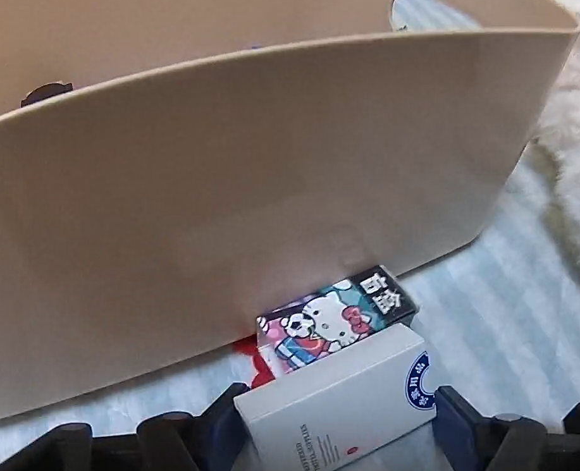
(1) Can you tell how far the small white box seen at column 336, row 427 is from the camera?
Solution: Maybe 0.123 m.
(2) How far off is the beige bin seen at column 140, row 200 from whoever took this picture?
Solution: Approximately 0.096 m.
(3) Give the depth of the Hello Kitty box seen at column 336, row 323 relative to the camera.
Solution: Maybe 0.150 m.
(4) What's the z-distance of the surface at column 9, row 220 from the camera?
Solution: The depth is 0.083 m.
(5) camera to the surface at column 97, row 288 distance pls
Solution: Looks like 0.110 m.
